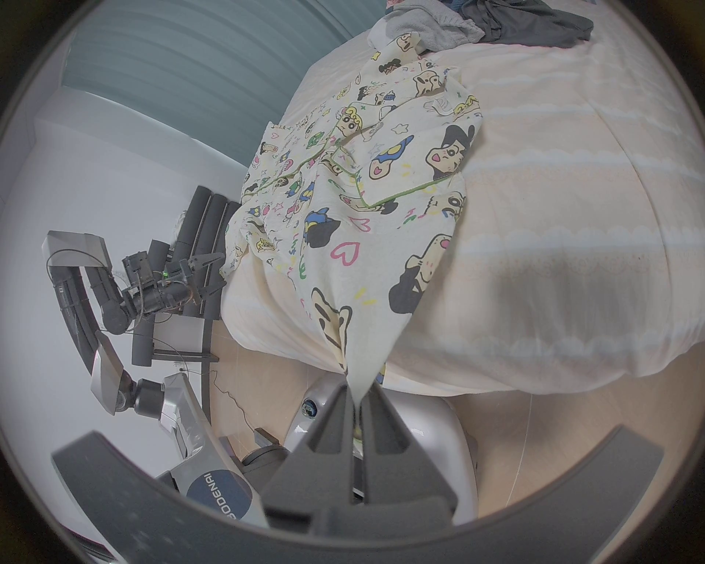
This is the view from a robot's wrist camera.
1. The spot at pixel <509, 351> is how far from the spot at pixel <499, 265> (inches)? Digits only.
2.4
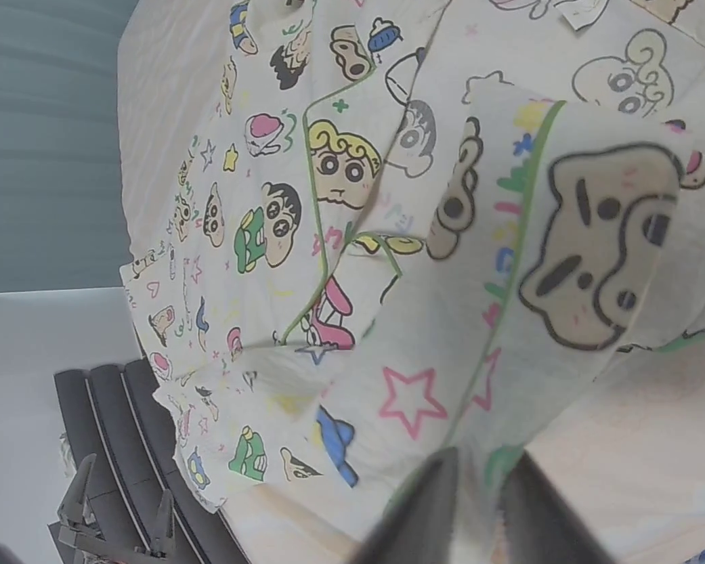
2. The spot at pixel <283, 546> is how far from the spot at pixel <644, 72> (inches)? Digits only.
15.6
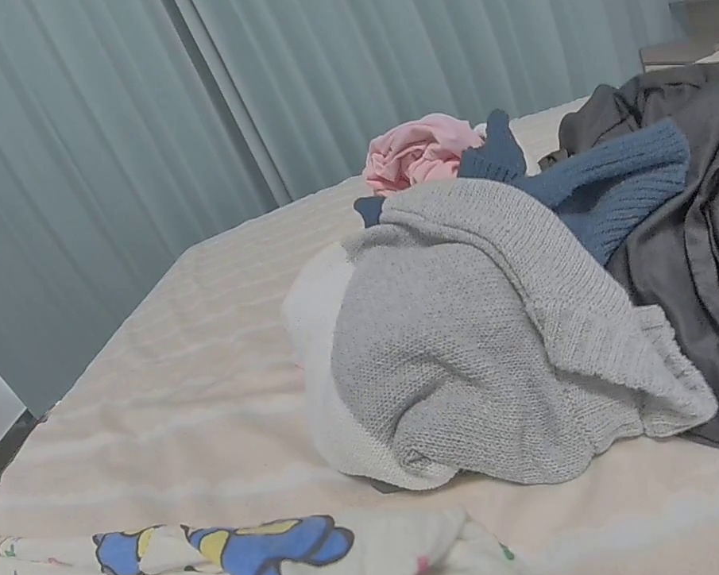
3. The spot at pixel <283, 180> is how far from the spot at pixel <463, 28> (inches)? Digits only.
28.5
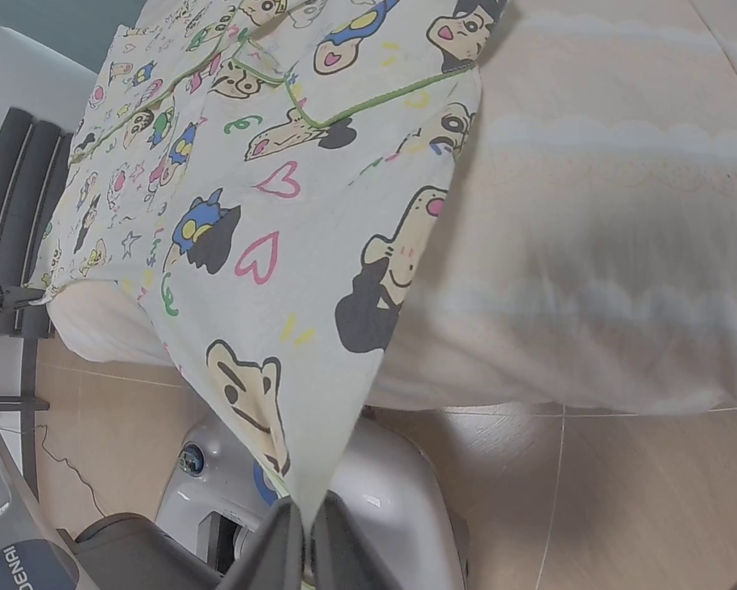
4. The spot at pixel <23, 318> is how far from the spot at pixel <234, 316> (inches)? Digits only.
70.9
